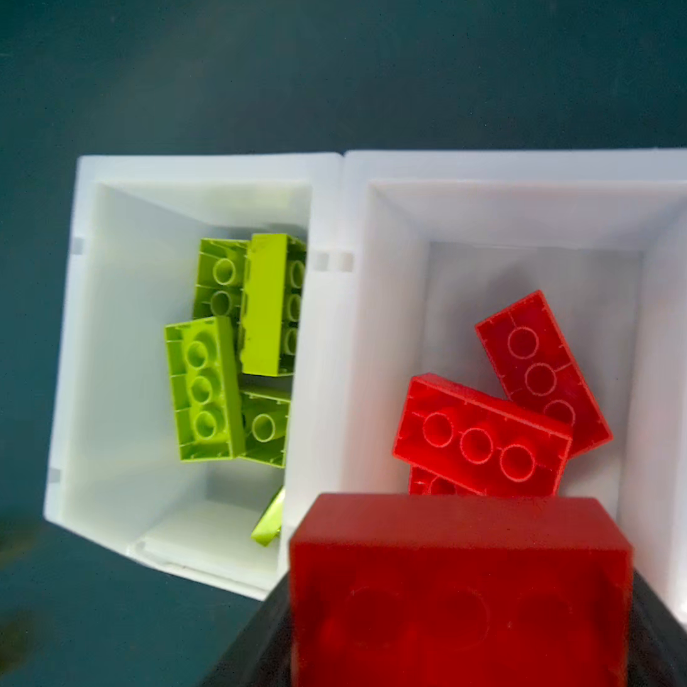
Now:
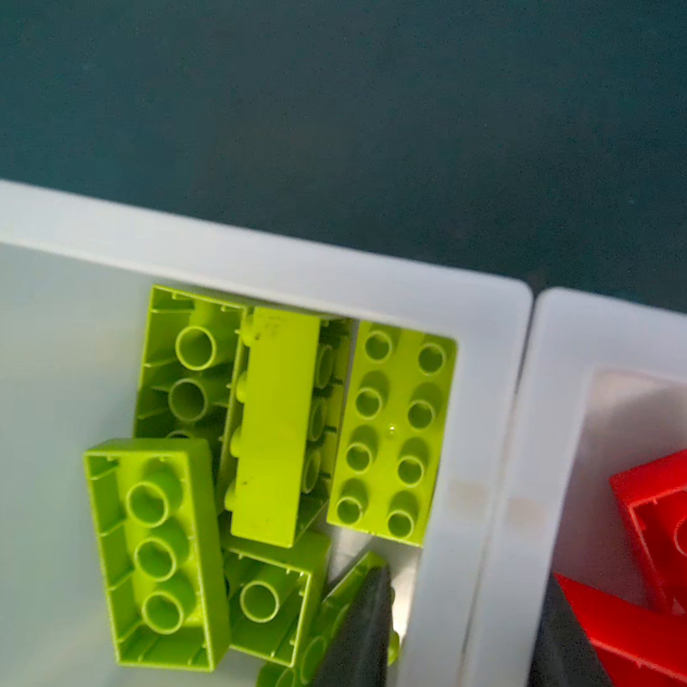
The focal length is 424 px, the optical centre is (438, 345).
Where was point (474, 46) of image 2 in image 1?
[238, 138]
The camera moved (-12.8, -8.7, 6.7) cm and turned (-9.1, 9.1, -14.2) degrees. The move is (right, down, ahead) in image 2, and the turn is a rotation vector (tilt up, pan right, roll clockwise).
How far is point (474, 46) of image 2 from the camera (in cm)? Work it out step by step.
In image 1: (238, 138)
Lens distortion: small, but non-square pixels can throw off triangulation
Estimated depth ≈ 13.8 cm
